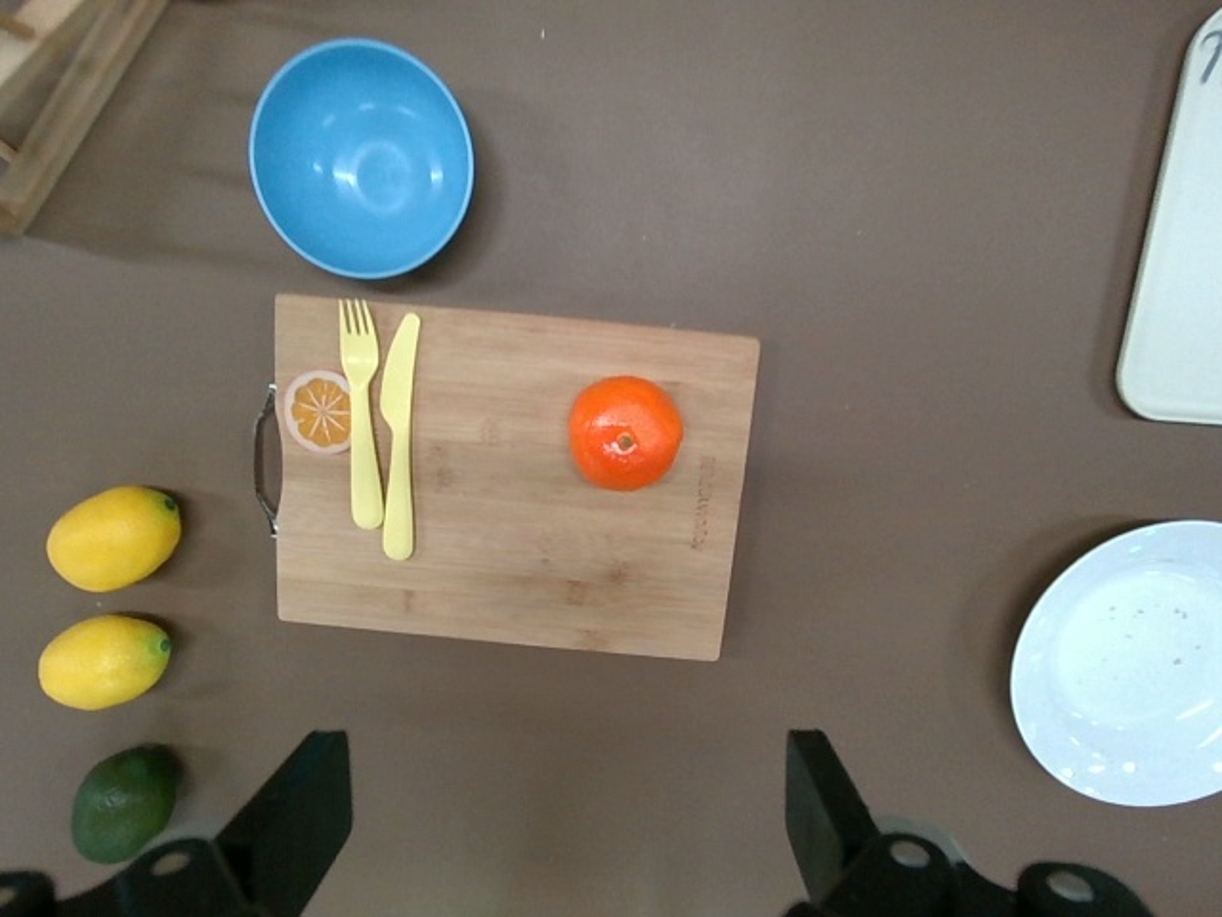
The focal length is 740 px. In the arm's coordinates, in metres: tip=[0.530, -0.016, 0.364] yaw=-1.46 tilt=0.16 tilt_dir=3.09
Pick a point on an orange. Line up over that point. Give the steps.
Orange: at (625, 425)
Where the gripper would land: (612, 445)
Gap right in the image ≈ 0.008 m
Gap up in the image ≈ 0.012 m
Image right, in the arm's axes = (cos(yaw), sin(yaw)) = (cos(-1.46), sin(-1.46)) = (0.111, -0.994)
Image up, in the arm's axes = (-sin(yaw), cos(yaw)) = (0.994, 0.111)
Move = gap right × image right + gap up × image up = 0.008 × (0.111, -0.994) + 0.012 × (0.994, 0.111) = (0.013, -0.007) m
New position = tip + move = (0.530, -0.016) + (0.013, -0.007) = (0.543, -0.023) m
Length of the move = √(0.013² + (-0.007)²) = 0.015 m
Lined up to begin with (within 0.02 m)? 0.015 < 0.02, so yes
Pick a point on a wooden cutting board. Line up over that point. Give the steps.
Wooden cutting board: at (537, 558)
Where the gripper would land: (612, 445)
Gap right in the image ≈ -0.059 m
Gap up in the image ≈ -0.094 m
Image right, in the arm's axes = (cos(yaw), sin(yaw)) = (cos(-1.46), sin(-1.46)) = (0.111, -0.994)
Image up, in the arm's axes = (-sin(yaw), cos(yaw)) = (0.994, 0.111)
Move = gap right × image right + gap up × image up = -0.059 × (0.111, -0.994) + (-0.094) × (0.994, 0.111) = (-0.100, 0.048) m
New position = tip + move = (0.530, -0.016) + (-0.100, 0.048) = (0.430, 0.032) m
Length of the move = √((-0.100)² + 0.048²) = 0.111 m
Lined up to begin with (within 0.02 m)? 0.111 ≥ 0.02, so no
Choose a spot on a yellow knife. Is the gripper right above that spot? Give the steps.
Yellow knife: at (401, 362)
Where the gripper would land: (612, 445)
Gap right in the image ≈ -0.144 m
Gap up in the image ≈ 0.049 m
Image right, in the arm's axes = (cos(yaw), sin(yaw)) = (cos(-1.46), sin(-1.46)) = (0.111, -0.994)
Image up, in the arm's axes = (-sin(yaw), cos(yaw)) = (0.994, 0.111)
Move = gap right × image right + gap up × image up = -0.144 × (0.111, -0.994) + 0.049 × (0.994, 0.111) = (0.033, 0.149) m
New position = tip + move = (0.530, -0.016) + (0.033, 0.149) = (0.563, 0.133) m
Length of the move = √(0.033² + 0.149²) = 0.153 m
Lined up (within 0.02 m)? 0.153 ≥ 0.02, so no
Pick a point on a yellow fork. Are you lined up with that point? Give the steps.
Yellow fork: at (358, 335)
Where the gripper would land: (612, 445)
Gap right in the image ≈ -0.172 m
Gap up in the image ≈ 0.068 m
Image right, in the arm's axes = (cos(yaw), sin(yaw)) = (cos(-1.46), sin(-1.46)) = (0.111, -0.994)
Image up, in the arm's axes = (-sin(yaw), cos(yaw)) = (0.994, 0.111)
Move = gap right × image right + gap up × image up = -0.172 × (0.111, -0.994) + 0.068 × (0.994, 0.111) = (0.049, 0.179) m
New position = tip + move = (0.530, -0.016) + (0.049, 0.179) = (0.579, 0.163) m
Length of the move = √(0.049² + 0.179²) = 0.186 m
Lined up (within 0.02 m)? 0.186 ≥ 0.02, so no
